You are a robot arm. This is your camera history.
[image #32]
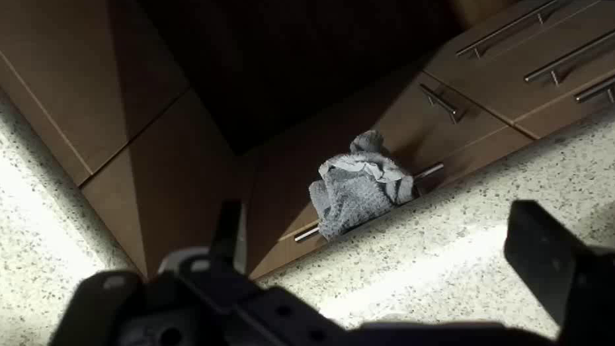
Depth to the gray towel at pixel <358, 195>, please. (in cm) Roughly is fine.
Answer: 59 cm.
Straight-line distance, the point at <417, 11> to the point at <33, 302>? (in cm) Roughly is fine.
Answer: 106 cm.
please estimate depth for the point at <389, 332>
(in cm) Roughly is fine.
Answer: 10 cm.
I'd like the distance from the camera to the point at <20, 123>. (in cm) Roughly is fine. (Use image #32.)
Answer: 48 cm.
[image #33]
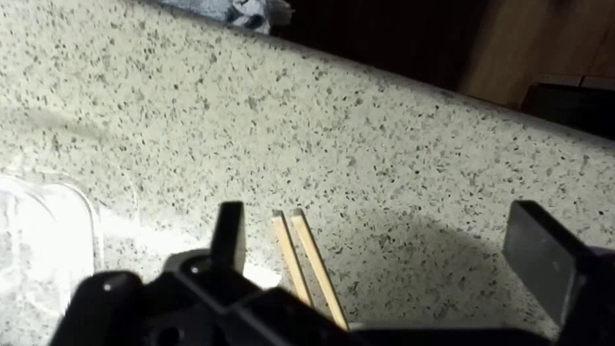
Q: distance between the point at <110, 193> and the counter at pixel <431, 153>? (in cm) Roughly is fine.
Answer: 24 cm.
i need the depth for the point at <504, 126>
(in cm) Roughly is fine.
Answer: 33 cm.
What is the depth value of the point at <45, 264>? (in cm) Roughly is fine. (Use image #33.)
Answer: 39 cm.
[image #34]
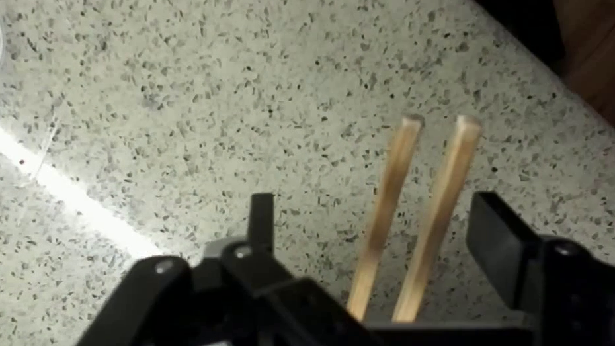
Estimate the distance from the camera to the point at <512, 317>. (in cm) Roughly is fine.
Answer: 26 cm.
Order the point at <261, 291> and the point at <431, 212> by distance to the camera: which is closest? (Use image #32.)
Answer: The point at <261, 291>.
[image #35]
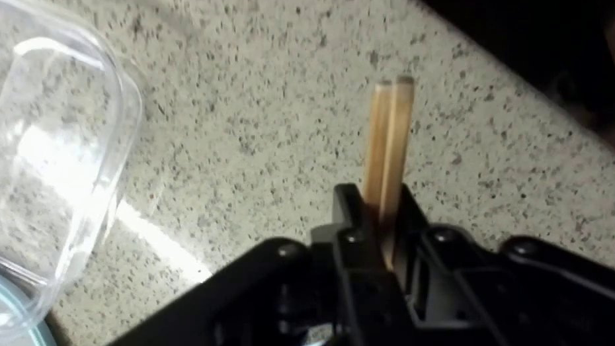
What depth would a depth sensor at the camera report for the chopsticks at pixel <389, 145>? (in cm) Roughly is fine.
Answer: 15 cm.
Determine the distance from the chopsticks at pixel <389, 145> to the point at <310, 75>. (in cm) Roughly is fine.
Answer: 17 cm.
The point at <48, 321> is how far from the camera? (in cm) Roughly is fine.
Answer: 34 cm.
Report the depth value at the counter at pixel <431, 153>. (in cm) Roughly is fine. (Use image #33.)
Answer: 34 cm.
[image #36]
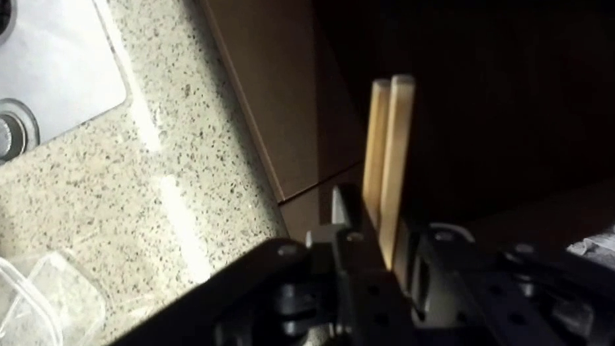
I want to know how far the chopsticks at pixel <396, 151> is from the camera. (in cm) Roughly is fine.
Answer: 15 cm.
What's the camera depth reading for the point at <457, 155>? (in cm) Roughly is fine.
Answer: 116 cm.
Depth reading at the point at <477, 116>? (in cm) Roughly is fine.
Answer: 114 cm.
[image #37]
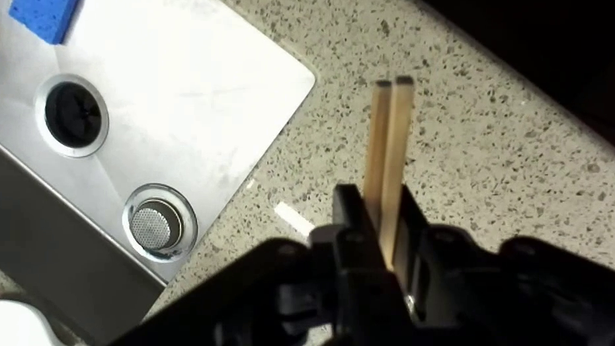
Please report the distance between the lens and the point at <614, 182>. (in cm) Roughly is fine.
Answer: 36 cm.
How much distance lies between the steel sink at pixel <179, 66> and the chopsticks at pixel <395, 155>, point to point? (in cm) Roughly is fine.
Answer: 49 cm.
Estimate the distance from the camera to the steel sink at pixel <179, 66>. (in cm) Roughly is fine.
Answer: 59 cm.
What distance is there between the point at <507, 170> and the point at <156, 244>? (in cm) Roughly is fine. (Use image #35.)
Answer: 23 cm.
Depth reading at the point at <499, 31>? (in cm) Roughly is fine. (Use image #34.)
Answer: 24 cm.
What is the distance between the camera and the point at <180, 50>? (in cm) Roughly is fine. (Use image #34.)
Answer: 23 cm.
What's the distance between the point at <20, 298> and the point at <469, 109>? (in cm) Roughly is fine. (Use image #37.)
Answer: 51 cm.
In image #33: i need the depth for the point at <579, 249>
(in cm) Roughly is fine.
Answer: 13 cm.
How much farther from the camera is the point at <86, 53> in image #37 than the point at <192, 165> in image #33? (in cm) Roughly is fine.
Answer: 26 cm.
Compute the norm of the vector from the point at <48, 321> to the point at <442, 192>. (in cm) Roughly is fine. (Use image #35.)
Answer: 29 cm.
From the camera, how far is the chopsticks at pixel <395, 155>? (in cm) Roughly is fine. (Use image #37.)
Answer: 15 cm.
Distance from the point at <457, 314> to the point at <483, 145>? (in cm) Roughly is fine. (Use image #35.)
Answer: 22 cm.
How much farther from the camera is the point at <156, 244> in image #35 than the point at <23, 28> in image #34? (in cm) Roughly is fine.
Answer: 10 cm.
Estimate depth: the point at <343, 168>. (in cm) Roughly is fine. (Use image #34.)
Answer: 25 cm.
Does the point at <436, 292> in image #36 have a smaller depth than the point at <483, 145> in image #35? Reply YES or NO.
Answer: YES.
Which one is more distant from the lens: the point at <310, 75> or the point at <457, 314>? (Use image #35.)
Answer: The point at <310, 75>.
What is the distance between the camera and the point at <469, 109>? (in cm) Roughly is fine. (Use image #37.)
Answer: 37 cm.
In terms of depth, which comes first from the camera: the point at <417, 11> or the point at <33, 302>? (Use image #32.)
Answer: The point at <33, 302>.
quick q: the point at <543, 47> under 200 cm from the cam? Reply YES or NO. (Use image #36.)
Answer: YES.
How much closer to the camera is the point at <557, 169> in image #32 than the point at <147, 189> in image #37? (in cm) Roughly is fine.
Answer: 14 cm.
